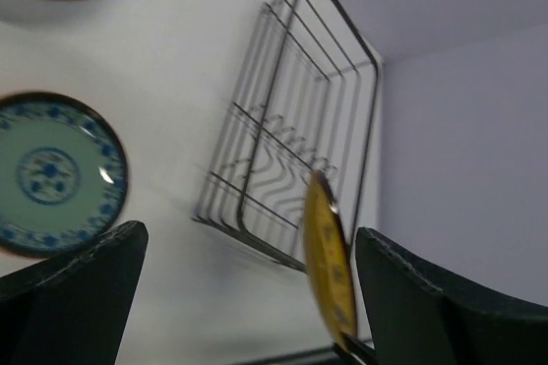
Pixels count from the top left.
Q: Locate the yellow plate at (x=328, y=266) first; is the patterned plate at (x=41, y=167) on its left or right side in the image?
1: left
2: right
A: 1: left
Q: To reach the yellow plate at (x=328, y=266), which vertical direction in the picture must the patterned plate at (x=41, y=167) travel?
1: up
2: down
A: 2: down
